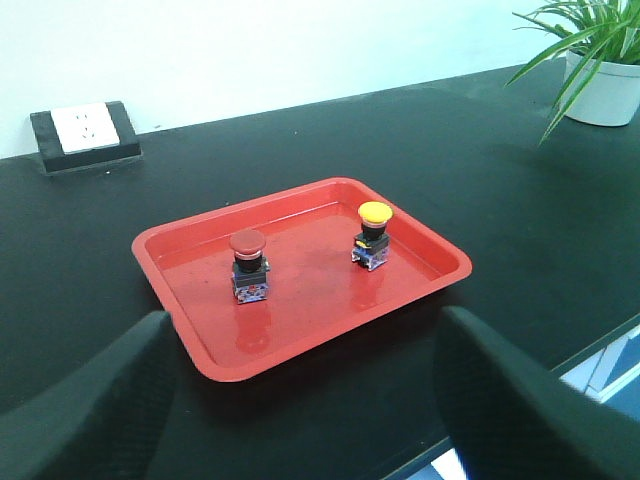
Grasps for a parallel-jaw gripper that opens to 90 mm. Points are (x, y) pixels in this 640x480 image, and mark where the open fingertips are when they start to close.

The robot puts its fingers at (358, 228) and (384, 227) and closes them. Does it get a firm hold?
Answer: No

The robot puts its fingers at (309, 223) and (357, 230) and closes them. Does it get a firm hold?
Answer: No

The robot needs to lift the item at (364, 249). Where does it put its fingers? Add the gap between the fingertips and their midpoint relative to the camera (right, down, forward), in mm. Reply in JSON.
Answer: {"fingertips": [[348, 229], [397, 235]], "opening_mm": 57, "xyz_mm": [73, 16, 576]}

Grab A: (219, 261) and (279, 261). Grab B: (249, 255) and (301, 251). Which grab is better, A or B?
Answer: A

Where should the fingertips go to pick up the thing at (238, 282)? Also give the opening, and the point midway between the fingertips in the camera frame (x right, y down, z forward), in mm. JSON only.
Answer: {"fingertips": [[221, 263], [276, 260]], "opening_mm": 57, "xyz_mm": [-65, 46, 522]}

